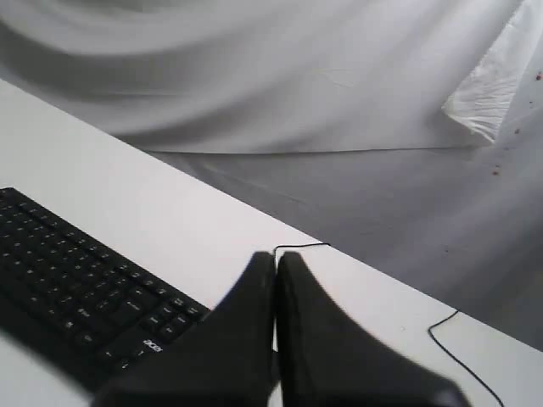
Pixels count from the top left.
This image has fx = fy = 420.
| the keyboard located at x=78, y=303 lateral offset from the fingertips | Left by 18.7 centimeters |
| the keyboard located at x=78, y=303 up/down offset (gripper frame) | Down by 17.8 centimeters |
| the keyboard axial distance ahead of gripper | 24.8 centimeters |
